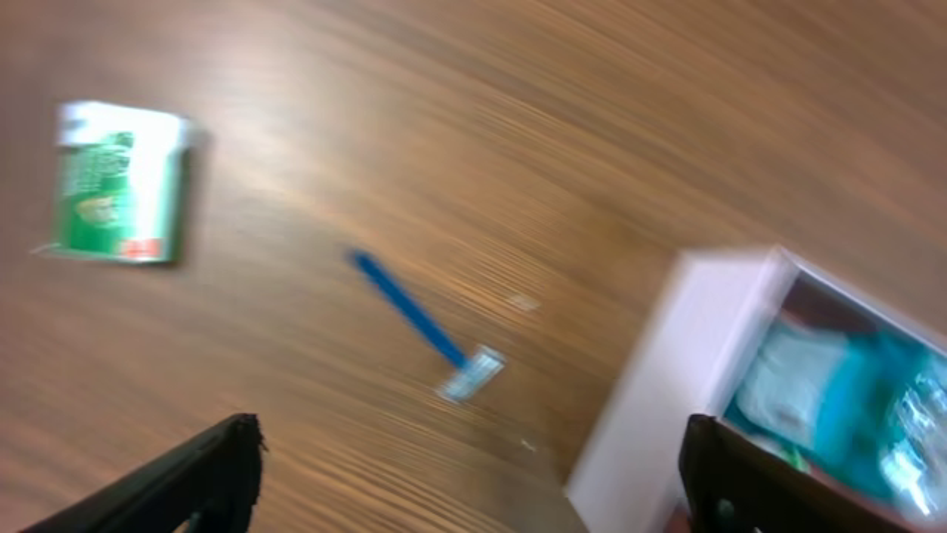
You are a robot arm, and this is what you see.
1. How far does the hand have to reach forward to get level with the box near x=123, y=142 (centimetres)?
About 20.7 cm, forward only.
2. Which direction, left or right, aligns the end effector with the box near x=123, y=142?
From what I can see, left.
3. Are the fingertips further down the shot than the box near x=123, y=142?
Yes.
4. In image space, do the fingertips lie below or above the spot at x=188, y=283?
In the photo, the fingertips are below the spot at x=188, y=283.
